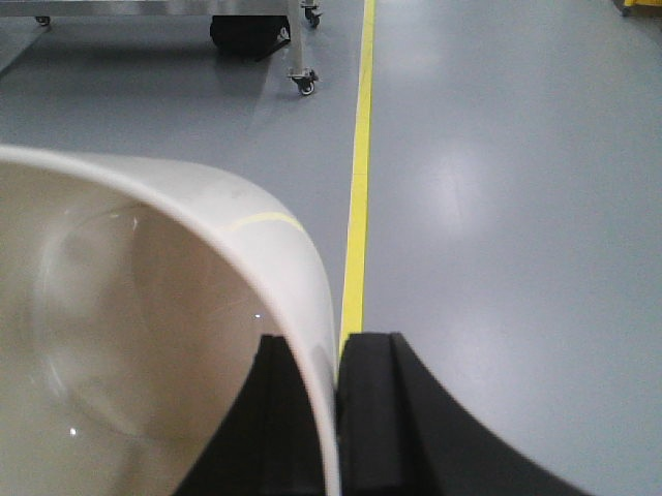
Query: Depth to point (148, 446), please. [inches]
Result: About 6.9 in from the camera.
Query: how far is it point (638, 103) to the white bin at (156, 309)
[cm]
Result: About 226.4 cm, straight-line.
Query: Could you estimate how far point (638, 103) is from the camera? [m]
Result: About 2.008 m from the camera.
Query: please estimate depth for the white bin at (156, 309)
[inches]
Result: It's roughly 7.0 in from the lens.
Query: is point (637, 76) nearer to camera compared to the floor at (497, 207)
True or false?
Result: false
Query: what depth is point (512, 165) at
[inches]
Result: Close to 68.7 in.
